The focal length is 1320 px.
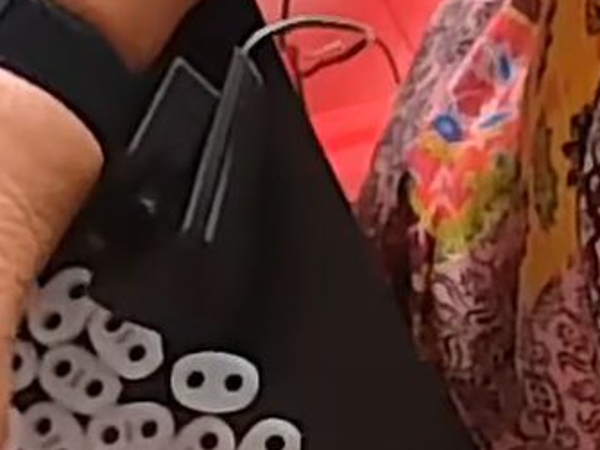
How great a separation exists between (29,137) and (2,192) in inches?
0.54

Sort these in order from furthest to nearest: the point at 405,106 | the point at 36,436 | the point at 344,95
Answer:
1. the point at 344,95
2. the point at 405,106
3. the point at 36,436

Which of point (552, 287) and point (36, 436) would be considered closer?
point (552, 287)

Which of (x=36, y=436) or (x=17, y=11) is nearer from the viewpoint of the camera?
(x=17, y=11)

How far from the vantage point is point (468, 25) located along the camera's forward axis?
1.458 ft

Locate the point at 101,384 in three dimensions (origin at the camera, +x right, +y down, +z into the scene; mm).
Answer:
(-52, 42, 351)

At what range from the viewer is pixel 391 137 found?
0.460m

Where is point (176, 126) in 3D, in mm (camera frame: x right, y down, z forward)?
(-27, -22, 294)

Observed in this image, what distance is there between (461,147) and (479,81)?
24 millimetres

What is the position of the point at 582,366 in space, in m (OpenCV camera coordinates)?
(0.068, 0.034, 0.315)

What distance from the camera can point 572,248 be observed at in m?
0.291

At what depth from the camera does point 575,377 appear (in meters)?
0.321

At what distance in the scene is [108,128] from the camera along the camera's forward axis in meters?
0.285

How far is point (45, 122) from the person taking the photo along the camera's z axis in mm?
273

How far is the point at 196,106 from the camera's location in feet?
0.981

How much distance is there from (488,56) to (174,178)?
16.5cm

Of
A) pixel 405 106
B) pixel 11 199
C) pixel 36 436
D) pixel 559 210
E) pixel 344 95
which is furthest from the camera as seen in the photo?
pixel 344 95

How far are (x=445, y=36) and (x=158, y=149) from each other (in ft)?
0.622

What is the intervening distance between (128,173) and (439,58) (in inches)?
7.55

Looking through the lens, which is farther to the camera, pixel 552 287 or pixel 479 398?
pixel 479 398

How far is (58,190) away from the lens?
0.272 meters

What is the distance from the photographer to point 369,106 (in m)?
0.958

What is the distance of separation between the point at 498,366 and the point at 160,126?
0.445ft
